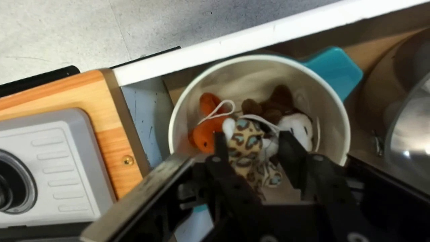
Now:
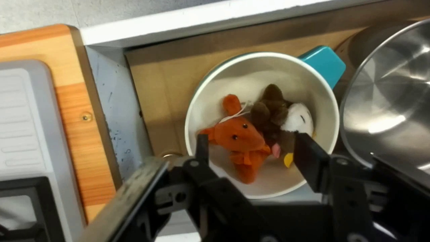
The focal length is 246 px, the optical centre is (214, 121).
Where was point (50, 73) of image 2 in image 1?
[89, 119]
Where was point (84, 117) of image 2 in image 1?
[125, 161]
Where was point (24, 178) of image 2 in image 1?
[75, 223]
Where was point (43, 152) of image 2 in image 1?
[89, 199]
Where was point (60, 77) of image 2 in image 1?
[99, 122]
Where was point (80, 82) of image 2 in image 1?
[118, 127]
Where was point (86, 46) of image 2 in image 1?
[122, 86]
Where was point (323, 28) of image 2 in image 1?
[393, 28]
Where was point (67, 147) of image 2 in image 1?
[111, 190]
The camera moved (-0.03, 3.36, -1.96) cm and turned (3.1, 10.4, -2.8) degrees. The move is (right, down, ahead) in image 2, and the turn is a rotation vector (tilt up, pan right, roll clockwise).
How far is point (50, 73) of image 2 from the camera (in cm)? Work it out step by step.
In image 1: (89, 119)
Lens distortion: small
Without the rotation = (89, 119) rotated by (-3.1, -10.4, 2.8) degrees = (26, 125)
Disparity in y = 125 - 73 = 52 px
Pixels from centre = 125 - 121 = 4 px
Depth = (focal length * move down - pixels from centre * move ahead) / disparity = (246 * 3.36 - 4 * (-1.96)) / 52 = (826.56 - (-7.84)) / 52 = 834.4 / 52 = 16.0 cm
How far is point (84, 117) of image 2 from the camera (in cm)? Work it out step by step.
In image 1: (125, 161)
Lens distortion: small
Without the rotation = (125, 161) rotated by (-3.1, -10.4, 2.8) degrees = (67, 173)
Disparity in y = 173 - 117 = 56 px
Pixels from centre = 173 - 121 = 52 px
Depth = (focal length * move down - pixels from centre * move ahead) / disparity = (246 * 3.36 - 52 * (-1.96)) / 56 = (826.56 - (-101.92)) / 56 = 928.48 / 56 = 16.6 cm
